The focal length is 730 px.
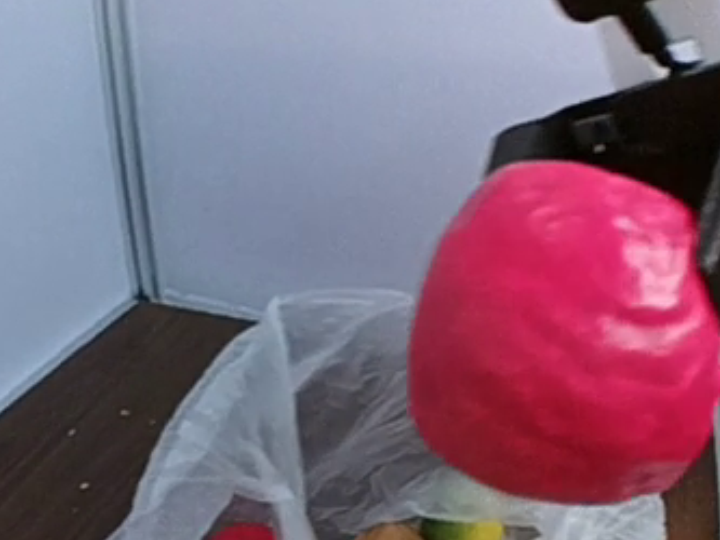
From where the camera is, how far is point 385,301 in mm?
344

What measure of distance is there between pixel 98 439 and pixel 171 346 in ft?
0.594

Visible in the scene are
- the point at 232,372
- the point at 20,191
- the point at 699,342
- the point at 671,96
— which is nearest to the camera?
the point at 699,342

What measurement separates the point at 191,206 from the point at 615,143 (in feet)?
2.478

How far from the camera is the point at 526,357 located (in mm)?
126

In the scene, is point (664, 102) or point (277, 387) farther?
point (277, 387)

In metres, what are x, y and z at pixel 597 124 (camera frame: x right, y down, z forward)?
(0.077, -0.048, 0.226)

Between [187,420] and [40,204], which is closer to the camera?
[187,420]

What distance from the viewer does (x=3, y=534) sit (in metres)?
0.530

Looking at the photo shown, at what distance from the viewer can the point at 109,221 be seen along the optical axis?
890 mm

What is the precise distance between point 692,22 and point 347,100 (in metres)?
0.608

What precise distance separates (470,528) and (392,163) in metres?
0.434

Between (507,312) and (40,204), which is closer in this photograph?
(507,312)

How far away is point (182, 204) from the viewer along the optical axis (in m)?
0.911

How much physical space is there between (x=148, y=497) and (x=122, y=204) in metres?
0.730

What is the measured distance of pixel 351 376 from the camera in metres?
0.401

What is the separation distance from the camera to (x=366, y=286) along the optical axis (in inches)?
34.21

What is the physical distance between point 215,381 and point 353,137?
1.819 ft

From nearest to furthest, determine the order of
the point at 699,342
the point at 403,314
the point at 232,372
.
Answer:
1. the point at 699,342
2. the point at 232,372
3. the point at 403,314

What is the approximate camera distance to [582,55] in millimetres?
679

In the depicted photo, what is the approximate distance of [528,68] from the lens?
703 millimetres

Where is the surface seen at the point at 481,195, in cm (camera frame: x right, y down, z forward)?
(2.6, -1.6, 15.3)

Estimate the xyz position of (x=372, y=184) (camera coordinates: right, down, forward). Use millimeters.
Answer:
(15, -95, 811)
